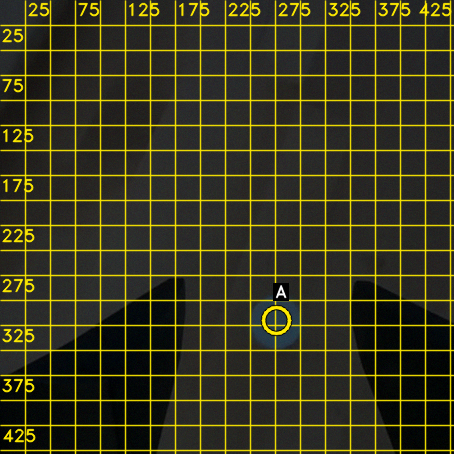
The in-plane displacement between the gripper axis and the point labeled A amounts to 2 centimetres right and 9 centimetres down.
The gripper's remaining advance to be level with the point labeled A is 13 centimetres.
